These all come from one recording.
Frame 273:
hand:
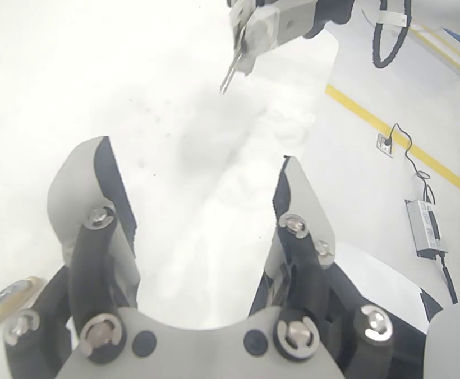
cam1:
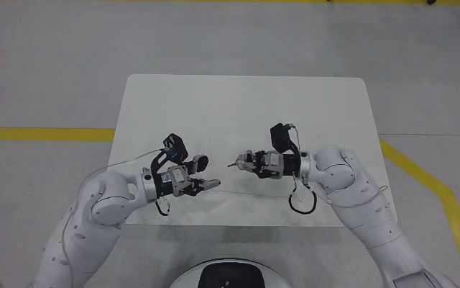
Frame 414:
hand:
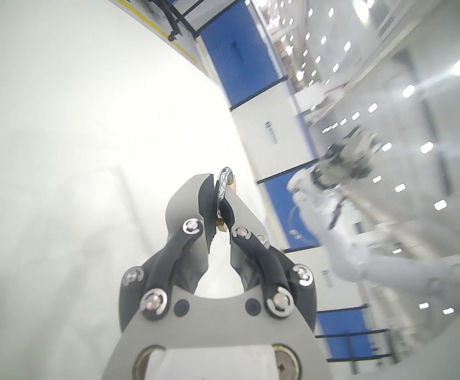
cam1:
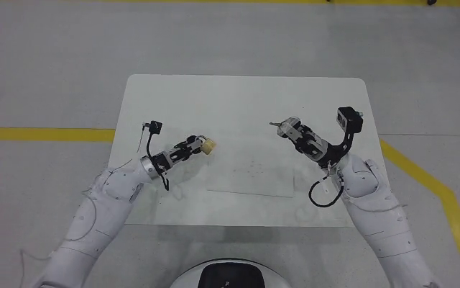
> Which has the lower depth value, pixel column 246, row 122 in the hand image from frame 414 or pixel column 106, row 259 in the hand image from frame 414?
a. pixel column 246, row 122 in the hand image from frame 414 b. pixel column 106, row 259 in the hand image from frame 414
b
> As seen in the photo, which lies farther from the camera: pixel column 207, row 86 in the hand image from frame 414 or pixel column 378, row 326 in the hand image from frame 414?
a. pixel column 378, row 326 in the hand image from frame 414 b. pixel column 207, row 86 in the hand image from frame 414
a
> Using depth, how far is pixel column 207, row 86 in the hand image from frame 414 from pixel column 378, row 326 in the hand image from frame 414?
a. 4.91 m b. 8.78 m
a
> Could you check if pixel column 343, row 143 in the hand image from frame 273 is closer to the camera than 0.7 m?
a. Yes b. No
b
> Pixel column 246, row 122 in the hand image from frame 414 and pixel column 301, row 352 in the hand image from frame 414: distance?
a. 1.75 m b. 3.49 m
b
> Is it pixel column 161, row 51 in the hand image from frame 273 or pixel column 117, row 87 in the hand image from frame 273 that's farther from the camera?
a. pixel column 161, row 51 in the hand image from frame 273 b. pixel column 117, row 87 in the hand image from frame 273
a
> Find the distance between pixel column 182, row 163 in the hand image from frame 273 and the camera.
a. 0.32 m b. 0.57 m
a
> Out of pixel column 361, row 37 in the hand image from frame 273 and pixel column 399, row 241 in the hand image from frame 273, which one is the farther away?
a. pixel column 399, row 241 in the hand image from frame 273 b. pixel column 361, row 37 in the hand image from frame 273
b
